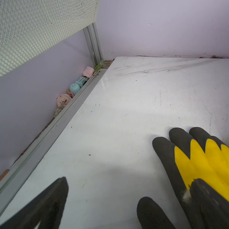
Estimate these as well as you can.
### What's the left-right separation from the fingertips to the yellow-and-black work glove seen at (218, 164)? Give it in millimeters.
Right by 103 millimeters

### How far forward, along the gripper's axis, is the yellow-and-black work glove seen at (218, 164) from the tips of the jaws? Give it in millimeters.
47 millimeters

